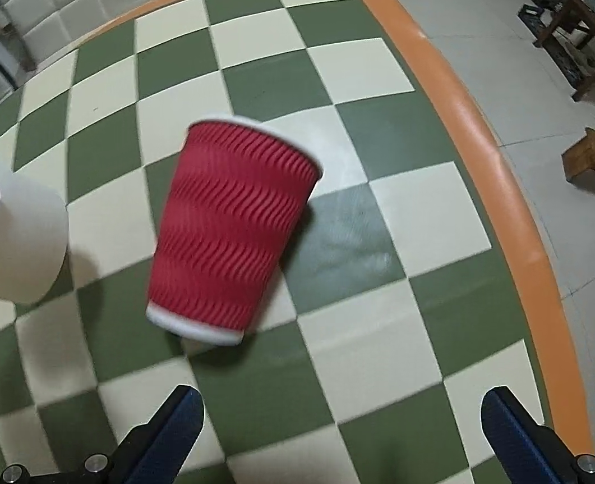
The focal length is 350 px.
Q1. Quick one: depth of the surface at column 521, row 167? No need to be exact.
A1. about 41 in

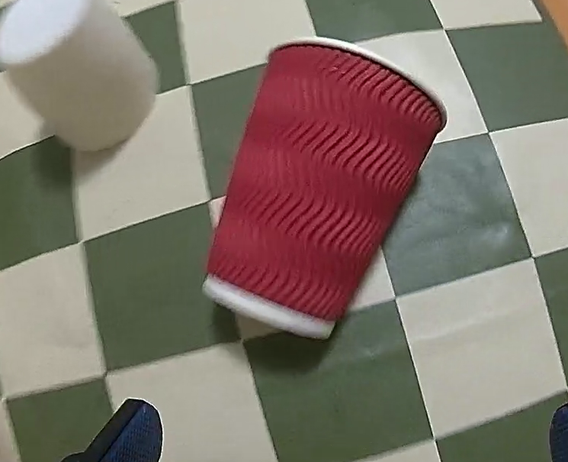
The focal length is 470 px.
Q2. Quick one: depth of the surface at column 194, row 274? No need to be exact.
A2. about 9 in

